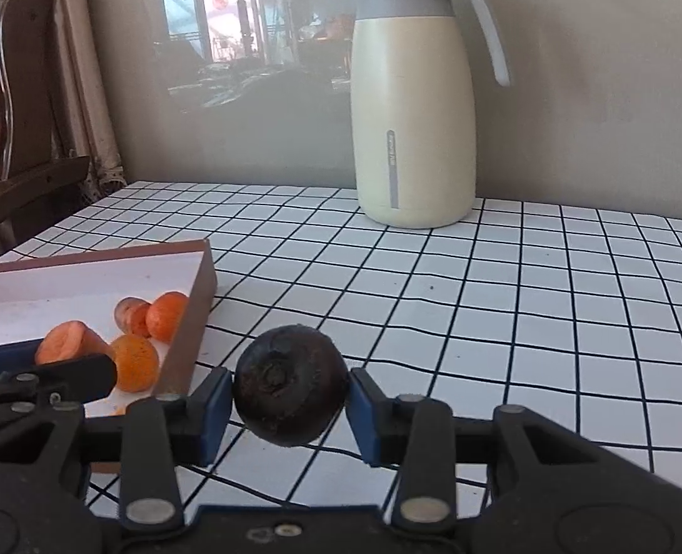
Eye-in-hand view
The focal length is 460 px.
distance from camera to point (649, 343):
11.1 inches
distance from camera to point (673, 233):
16.6 inches
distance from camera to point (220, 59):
24.1 inches
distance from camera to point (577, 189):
20.2 inches
